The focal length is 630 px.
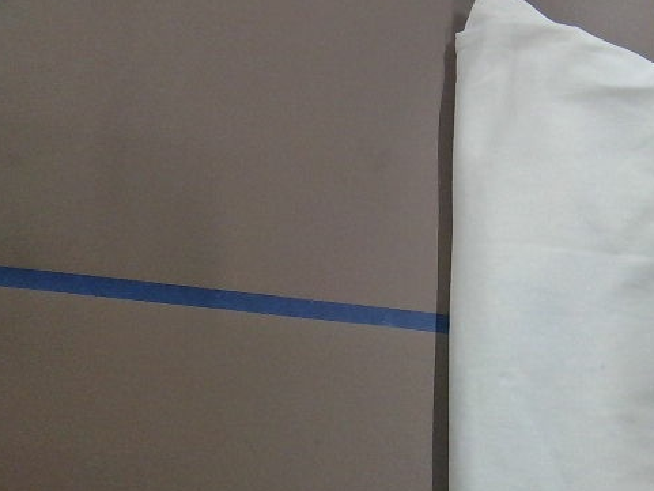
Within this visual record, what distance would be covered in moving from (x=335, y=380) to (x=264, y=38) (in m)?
0.193

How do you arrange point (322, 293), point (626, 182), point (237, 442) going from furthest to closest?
point (626, 182) → point (322, 293) → point (237, 442)

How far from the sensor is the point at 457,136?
1.191 ft

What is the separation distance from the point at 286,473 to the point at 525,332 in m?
0.146

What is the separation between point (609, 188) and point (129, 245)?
272mm

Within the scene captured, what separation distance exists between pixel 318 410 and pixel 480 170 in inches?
6.33

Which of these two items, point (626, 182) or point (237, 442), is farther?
point (626, 182)

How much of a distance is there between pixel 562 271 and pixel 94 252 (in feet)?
0.823

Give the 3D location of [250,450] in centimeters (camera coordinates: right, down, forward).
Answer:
(-3.8, 10.2, 31.2)

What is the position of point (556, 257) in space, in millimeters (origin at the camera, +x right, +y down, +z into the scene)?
(129, 7, 353)

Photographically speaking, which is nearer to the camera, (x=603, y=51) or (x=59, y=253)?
(x=59, y=253)

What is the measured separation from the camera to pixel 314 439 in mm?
317

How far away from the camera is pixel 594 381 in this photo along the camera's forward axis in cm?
33.4

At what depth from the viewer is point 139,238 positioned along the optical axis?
32.7cm

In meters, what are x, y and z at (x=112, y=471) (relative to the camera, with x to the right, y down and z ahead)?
(-0.103, 0.109, 0.302)

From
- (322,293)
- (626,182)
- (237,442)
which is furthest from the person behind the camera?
(626,182)

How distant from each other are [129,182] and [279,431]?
0.150 m

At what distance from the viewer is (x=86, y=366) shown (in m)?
0.310

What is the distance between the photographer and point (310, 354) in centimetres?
32.6

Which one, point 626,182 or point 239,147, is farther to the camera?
point 626,182

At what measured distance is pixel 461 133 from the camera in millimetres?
364

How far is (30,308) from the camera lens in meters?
0.313

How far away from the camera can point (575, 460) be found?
1.057 ft
